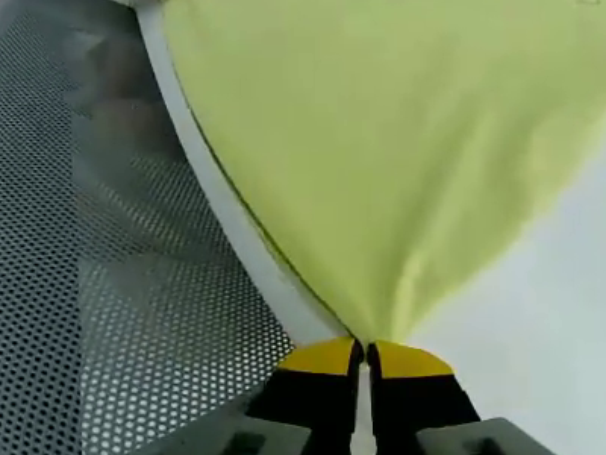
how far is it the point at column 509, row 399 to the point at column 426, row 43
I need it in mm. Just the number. 196
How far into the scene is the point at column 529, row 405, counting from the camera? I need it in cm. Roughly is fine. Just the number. 11
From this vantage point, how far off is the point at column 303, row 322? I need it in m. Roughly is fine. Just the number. 0.15
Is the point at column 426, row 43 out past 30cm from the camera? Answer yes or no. No.
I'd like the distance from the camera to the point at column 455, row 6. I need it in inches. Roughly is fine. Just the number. 6
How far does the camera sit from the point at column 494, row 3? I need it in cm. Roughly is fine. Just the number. 14
